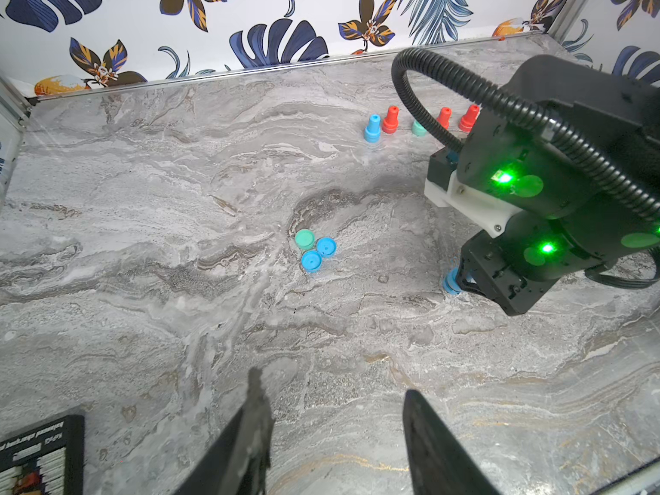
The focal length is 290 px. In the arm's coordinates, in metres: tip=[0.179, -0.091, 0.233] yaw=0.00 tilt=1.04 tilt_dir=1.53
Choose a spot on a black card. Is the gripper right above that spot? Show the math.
Black card: pixel (32, 464)
Going straight down, the gripper lands at: (321, 428)
Error right in the picture: about -0.248 m
Error up in the picture: about -0.026 m
Picture right, in the arm's axes = (cos(yaw), sin(yaw)) = (cos(0.00), sin(0.00)) = (1.000, 0.000)
Picture up, in the arm's axes = (-sin(yaw), cos(yaw)) = (0.000, 1.000)
Move = error right * picture right + error up * picture up = -0.248 * (1.000, 0.000) + (-0.026) * (0.000, 1.000) = (-0.248, -0.026) m
New position = tip + move = (0.179, -0.091) + (-0.248, -0.026) = (-0.069, -0.117) m
Distance to move = sqrt((-0.248)^2 + (-0.026)^2) = 0.249 m
Lined up (within 0.02 m)? 0.249 >= 0.02, so no
